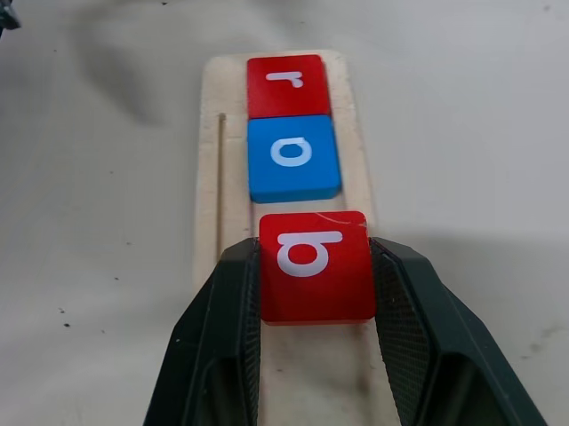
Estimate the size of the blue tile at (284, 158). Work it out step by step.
True size ≈ 3.1 cm
Edge pixels: (248, 161), (337, 156)
Size in the image = √((337 − 248)² + (161 − 156)²) = 89 px
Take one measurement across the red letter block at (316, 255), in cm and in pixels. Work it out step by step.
True size ≈ 3.0 cm
Edge pixels: (315, 213), (318, 323)
Size in the image = √((318 − 315)² + (323 − 213)²) = 110 px
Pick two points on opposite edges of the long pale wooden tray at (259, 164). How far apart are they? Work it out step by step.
True size ≈ 6.1 cm
Edge pixels: (198, 174), (363, 148)
Size in the image = √((363 − 198)² + (174 − 148)²) = 167 px
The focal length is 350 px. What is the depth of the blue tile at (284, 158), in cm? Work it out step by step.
Distance from the camera = focal length × true size / size in the image = 350 × 3.1 / 89 = 12.2 cm
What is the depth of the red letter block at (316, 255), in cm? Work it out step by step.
Distance from the camera = focal length × true size / size in the image = 350 × 3.0 / 110 = 9.5 cm
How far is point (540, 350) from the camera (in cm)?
10.2
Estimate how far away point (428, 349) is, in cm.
6.0
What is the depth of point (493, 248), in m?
0.12
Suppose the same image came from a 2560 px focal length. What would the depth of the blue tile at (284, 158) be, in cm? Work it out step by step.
Distance from the camera = focal length × true size / size in the image = 2560 × 3.1 / 89 = 89.2 cm
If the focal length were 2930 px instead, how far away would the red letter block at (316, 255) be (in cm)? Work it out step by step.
Distance from the camera = focal length × true size / size in the image = 2930 × 3.0 / 110 = 79.9 cm
